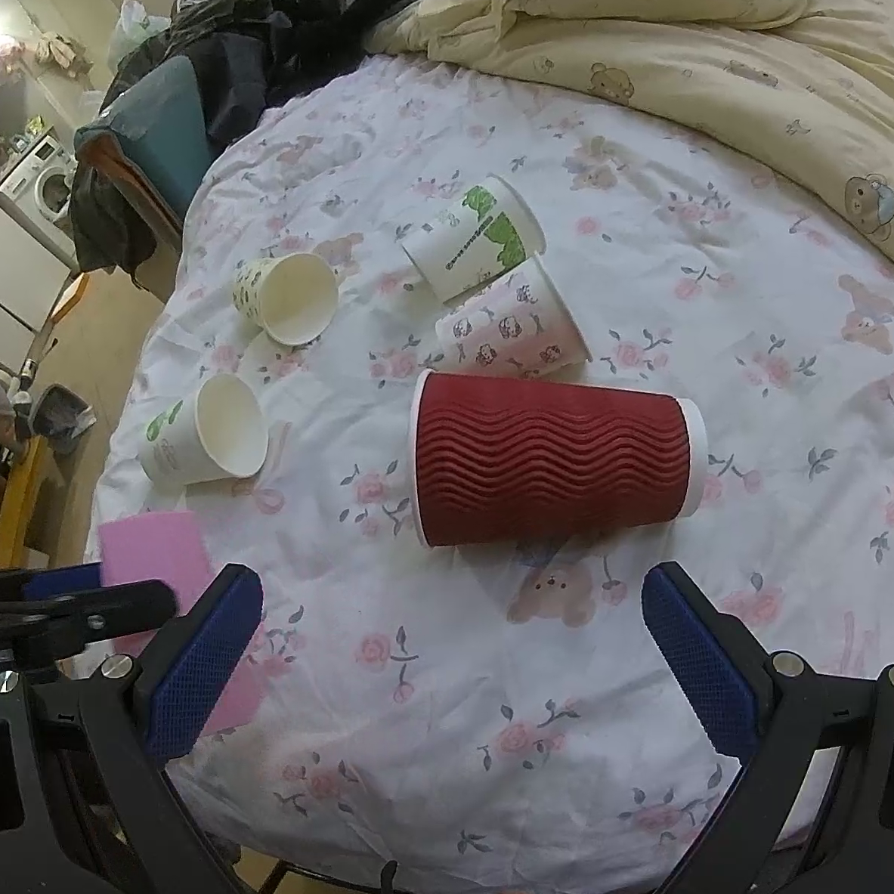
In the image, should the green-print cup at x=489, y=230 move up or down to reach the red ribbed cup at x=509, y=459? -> down
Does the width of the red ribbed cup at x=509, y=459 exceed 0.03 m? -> yep
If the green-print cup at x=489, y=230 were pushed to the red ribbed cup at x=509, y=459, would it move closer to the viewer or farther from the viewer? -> closer
